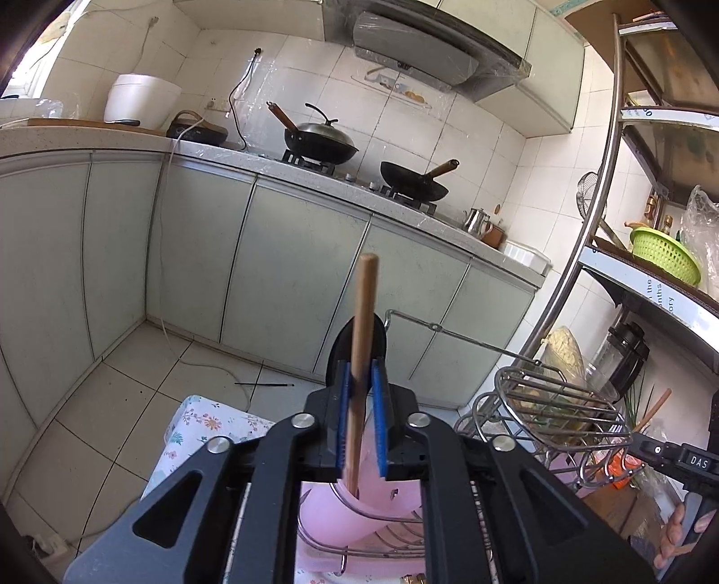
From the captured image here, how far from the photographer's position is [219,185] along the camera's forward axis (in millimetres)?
771

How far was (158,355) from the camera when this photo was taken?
852 mm

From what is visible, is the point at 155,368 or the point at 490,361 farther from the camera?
the point at 490,361

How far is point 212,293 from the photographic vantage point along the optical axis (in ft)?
2.996

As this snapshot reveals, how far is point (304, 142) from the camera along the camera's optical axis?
93.2 centimetres

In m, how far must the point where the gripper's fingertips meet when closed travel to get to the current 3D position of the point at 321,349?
0.938

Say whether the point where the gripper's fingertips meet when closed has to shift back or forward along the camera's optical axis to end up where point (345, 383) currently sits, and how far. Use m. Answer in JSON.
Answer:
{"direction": "back", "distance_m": 0.025}

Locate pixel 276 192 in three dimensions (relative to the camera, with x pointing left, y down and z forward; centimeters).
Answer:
(26.4, -32.7, 80.5)

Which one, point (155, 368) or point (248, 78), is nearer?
point (155, 368)

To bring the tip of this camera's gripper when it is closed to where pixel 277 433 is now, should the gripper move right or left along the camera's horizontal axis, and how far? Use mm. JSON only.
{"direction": "left", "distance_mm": 24}

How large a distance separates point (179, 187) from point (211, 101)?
760 millimetres

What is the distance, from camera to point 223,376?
0.936 m

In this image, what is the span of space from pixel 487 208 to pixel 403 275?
874mm

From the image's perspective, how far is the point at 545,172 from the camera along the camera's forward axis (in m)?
1.083

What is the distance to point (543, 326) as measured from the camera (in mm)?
522

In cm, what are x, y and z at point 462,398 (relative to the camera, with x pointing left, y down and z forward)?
(-50.2, 50.0, 122.9)

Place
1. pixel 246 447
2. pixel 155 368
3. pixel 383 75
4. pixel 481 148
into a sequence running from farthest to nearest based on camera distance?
pixel 481 148, pixel 383 75, pixel 155 368, pixel 246 447

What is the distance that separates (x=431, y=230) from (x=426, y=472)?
0.891m

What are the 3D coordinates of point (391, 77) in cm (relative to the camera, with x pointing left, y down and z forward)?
(-16.3, -114.9, 111.7)

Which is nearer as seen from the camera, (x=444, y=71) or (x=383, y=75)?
(x=444, y=71)

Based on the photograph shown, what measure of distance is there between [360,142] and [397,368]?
1096mm

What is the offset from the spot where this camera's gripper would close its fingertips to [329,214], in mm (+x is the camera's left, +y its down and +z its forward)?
(96, -296, 717)

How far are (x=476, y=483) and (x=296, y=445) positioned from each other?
54mm

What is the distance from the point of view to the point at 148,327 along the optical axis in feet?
3.053

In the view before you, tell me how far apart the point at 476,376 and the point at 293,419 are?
1.275 metres

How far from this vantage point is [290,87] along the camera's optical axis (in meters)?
1.097

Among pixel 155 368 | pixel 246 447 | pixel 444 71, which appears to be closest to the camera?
pixel 246 447
